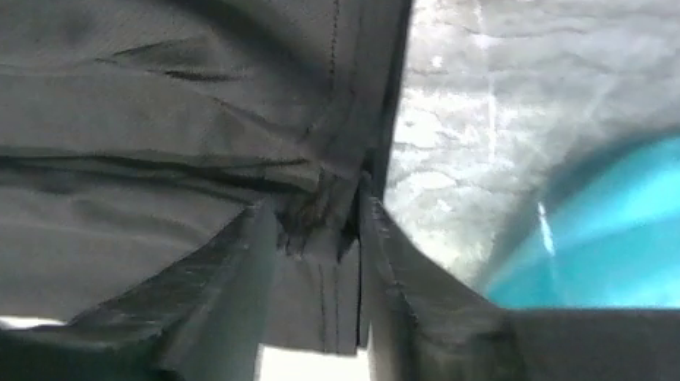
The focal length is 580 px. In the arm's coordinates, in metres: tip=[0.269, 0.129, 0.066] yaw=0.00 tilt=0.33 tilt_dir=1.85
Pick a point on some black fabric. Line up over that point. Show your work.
Black fabric: pixel (135, 2)
Spot straight below the gripper: (334, 123)
Gap right in the picture ≈ -0.060 m
Gap up in the picture ≈ 0.040 m
Picture right, in the arm's axes = (cos(yaw), sin(yaw)) = (cos(0.00), sin(0.00)) = (1.000, 0.000)
Picture up, in the arm's axes = (-sin(yaw), cos(yaw)) = (0.000, 1.000)
Move = gap right * picture right + gap up * picture up = -0.060 * (1.000, 0.000) + 0.040 * (0.000, 1.000) = (-0.060, 0.040) m
Goal = tip + move = (0.269, 0.129) + (-0.060, 0.040) = (0.209, 0.169) m
Distance to move = sqrt((-0.060)^2 + 0.040^2) = 0.072 m
Lined up already (within 0.02 m)? 0.072 >= 0.02, so no
